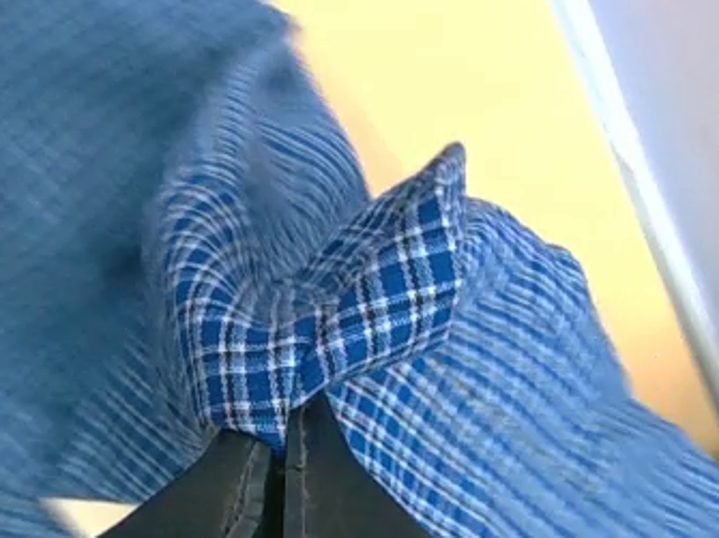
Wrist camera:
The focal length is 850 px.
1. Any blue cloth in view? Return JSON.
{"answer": true}
